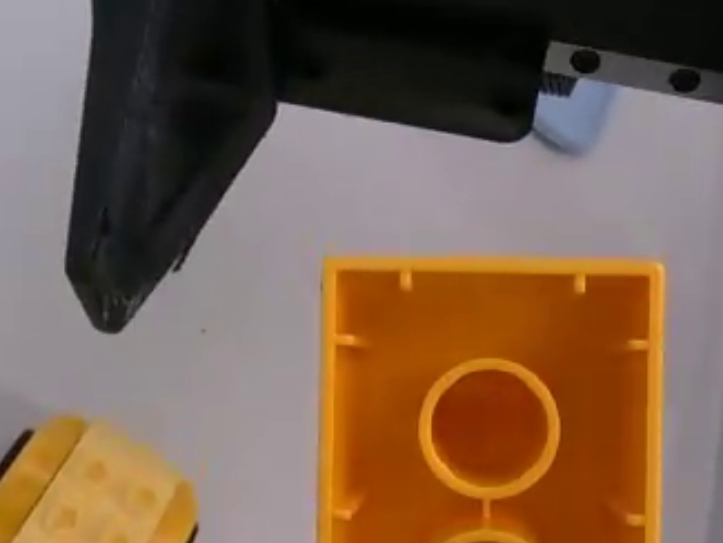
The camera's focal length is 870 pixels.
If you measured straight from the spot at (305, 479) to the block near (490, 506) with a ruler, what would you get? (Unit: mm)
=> I get 260 millimetres.
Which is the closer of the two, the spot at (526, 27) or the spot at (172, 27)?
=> It's the spot at (172, 27).
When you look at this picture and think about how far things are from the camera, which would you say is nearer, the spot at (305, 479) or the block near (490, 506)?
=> That's the block near (490, 506).
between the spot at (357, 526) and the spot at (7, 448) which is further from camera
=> The spot at (7, 448) is further.
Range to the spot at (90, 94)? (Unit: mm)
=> Roughly 119 millimetres from the viewpoint.
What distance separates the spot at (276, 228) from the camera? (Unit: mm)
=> Somewhere near 394 millimetres.
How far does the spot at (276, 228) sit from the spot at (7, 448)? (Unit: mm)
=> ~151 millimetres
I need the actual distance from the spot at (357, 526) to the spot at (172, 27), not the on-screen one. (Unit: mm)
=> About 71 millimetres.
